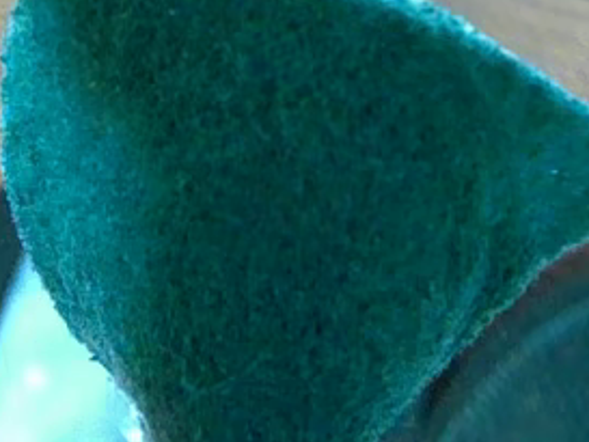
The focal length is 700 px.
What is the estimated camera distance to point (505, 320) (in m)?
0.314

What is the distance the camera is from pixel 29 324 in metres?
0.299

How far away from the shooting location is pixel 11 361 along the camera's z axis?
294 mm

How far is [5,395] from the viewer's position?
0.291 m

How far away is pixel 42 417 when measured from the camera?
291 millimetres

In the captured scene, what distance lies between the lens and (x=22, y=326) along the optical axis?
0.979ft
